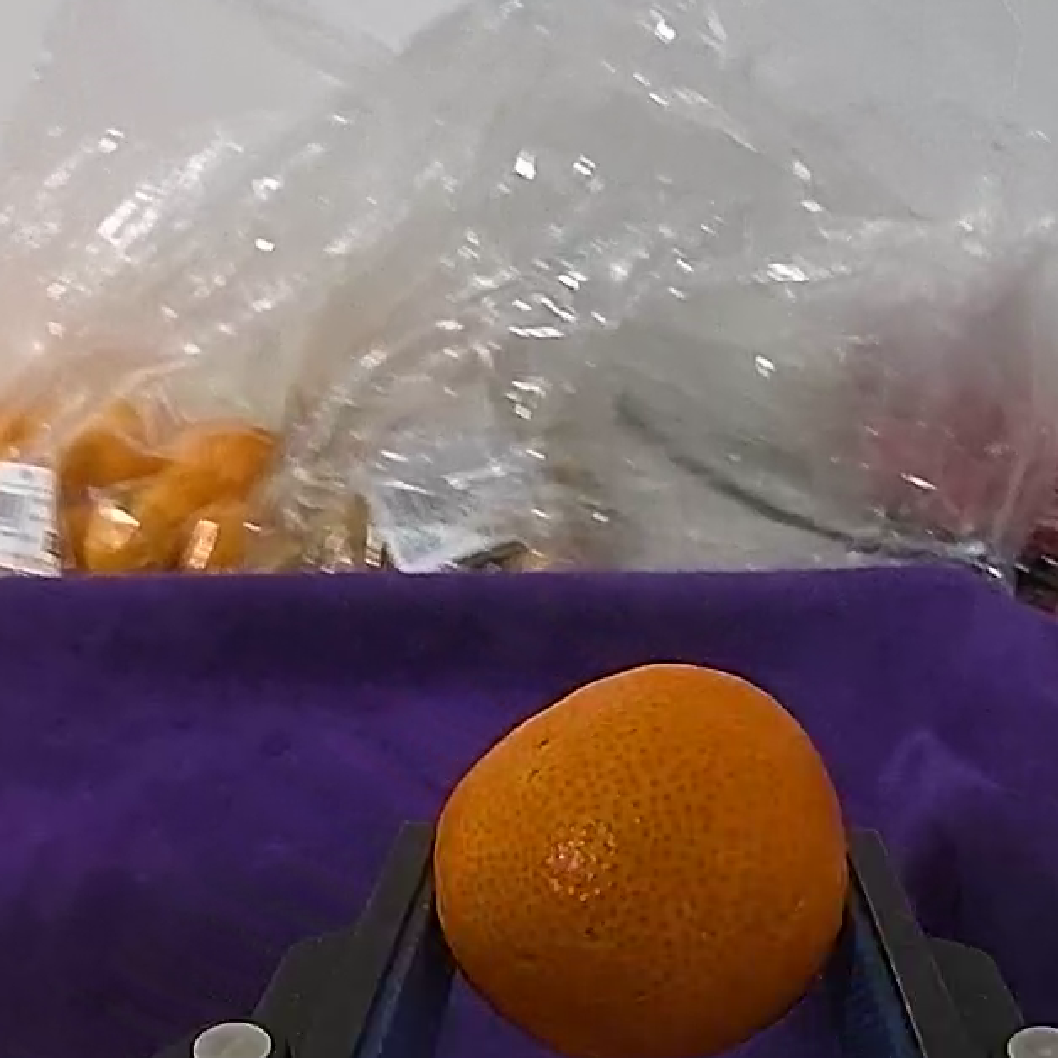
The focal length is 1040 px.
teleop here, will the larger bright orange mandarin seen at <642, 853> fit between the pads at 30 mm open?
no
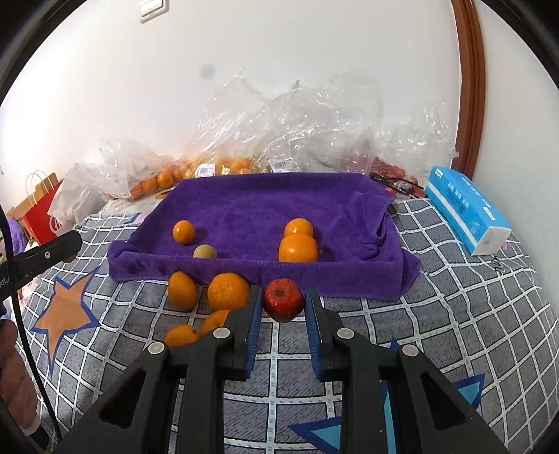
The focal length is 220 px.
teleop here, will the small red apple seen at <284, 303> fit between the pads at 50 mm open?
yes
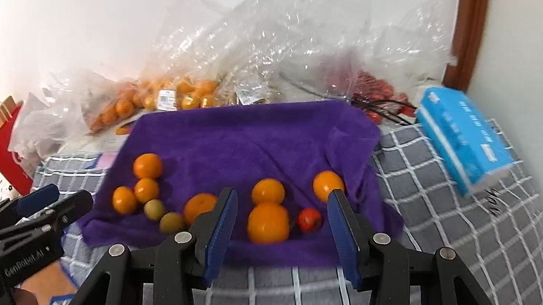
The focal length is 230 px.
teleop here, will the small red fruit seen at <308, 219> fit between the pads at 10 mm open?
no
